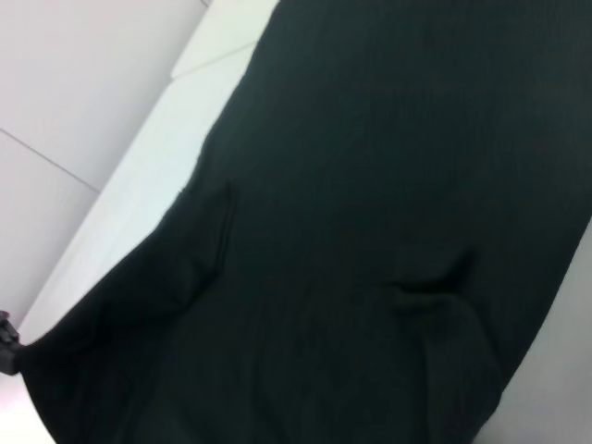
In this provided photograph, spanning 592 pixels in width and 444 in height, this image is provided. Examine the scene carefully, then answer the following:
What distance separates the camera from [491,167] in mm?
339

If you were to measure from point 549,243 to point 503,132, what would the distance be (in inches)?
3.42

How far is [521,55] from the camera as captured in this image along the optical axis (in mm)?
372

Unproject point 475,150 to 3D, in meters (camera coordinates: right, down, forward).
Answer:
(0.110, -0.047, 0.355)

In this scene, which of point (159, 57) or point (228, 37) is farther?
point (159, 57)

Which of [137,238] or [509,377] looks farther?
[137,238]

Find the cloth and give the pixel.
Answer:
(371, 232)

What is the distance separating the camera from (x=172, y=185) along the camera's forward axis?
2.319 feet

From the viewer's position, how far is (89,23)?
94.6 cm

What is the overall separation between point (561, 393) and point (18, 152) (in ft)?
2.90

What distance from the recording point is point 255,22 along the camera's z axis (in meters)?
0.80

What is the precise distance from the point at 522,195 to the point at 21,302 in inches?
33.18

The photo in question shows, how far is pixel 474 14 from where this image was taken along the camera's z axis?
43.0 centimetres

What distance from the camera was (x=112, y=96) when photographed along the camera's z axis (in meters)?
0.98

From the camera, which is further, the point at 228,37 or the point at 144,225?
the point at 228,37

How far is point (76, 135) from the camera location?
0.95 meters

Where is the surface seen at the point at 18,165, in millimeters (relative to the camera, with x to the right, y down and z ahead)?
(-451, -94, 902)

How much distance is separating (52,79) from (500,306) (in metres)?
0.86
